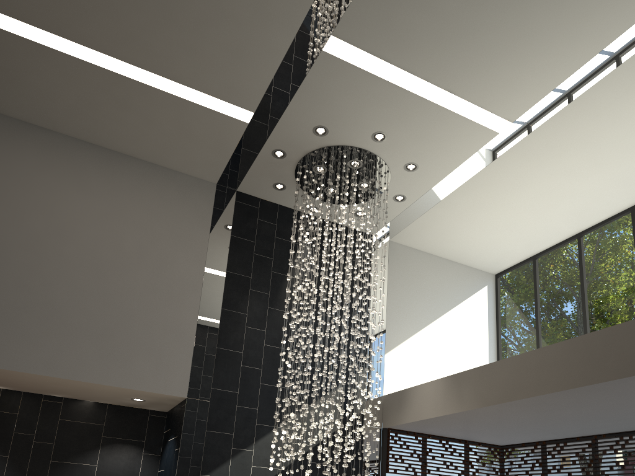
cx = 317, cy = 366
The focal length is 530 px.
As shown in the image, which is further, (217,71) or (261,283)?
(261,283)

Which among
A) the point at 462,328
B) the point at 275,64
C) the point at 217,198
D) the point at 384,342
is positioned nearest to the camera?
the point at 275,64

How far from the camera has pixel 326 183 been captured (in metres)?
7.45

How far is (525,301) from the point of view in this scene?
9.00 metres

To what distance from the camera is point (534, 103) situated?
19.1 ft

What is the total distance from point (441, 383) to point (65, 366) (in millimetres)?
4596

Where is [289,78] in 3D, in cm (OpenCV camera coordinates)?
(-30, -307, 571)

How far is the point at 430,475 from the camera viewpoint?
819 centimetres

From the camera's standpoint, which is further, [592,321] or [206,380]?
[592,321]

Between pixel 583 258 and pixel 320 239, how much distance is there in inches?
157

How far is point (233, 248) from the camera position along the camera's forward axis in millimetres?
7547

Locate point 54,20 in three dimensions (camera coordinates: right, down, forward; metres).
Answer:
(-2.57, -3.38, 5.22)

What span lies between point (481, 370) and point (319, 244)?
9.65 feet

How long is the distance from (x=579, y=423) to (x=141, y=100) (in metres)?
6.51

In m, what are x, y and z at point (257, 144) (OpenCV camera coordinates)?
(-0.77, -2.81, 6.77)

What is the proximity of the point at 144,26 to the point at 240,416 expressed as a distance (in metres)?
4.43

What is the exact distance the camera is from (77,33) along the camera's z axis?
17.5 feet

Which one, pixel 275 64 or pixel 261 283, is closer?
pixel 275 64

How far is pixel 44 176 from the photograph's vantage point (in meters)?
6.62

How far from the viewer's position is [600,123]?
6.01 meters

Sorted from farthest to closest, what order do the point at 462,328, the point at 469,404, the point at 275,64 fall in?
the point at 462,328 → the point at 469,404 → the point at 275,64

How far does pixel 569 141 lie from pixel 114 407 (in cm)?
684

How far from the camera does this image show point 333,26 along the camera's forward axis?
507 centimetres
